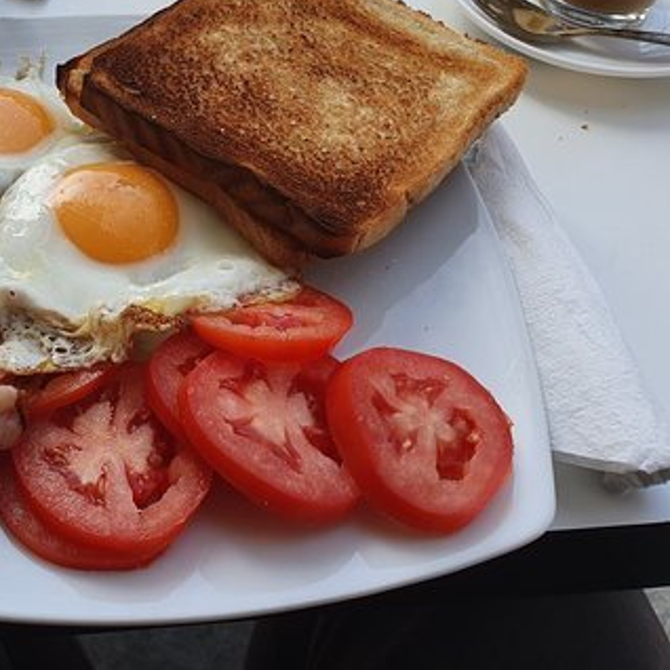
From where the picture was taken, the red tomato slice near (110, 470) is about 486 mm away.
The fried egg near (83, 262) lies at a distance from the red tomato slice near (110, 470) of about 89 mm.
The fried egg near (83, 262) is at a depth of 548 mm.
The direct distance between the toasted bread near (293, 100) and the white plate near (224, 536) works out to 185 mm.
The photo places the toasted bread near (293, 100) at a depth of 592 mm.
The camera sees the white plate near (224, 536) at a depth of 478 mm.
